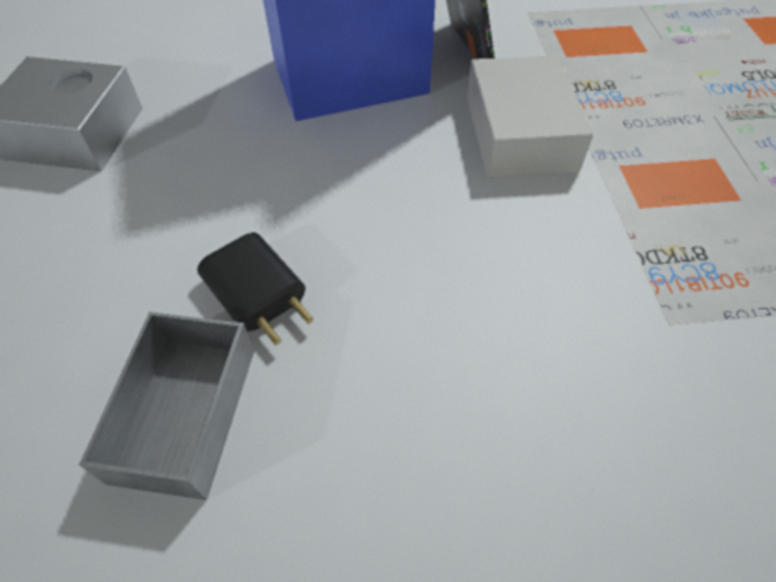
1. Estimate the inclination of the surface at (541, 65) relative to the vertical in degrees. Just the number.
90
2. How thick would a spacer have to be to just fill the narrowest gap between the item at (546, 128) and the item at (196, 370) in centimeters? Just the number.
18
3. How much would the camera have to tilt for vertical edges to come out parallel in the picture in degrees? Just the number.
55
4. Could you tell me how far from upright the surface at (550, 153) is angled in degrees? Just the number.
0
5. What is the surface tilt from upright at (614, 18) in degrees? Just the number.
90
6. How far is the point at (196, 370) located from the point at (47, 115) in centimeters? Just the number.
19
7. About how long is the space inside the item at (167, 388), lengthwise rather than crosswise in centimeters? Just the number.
7
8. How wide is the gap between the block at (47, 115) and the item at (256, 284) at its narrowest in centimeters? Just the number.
11
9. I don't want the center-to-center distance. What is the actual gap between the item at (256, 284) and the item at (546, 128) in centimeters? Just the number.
14
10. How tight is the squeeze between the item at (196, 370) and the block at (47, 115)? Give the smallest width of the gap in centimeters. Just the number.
14
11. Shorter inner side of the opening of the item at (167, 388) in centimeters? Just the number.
4
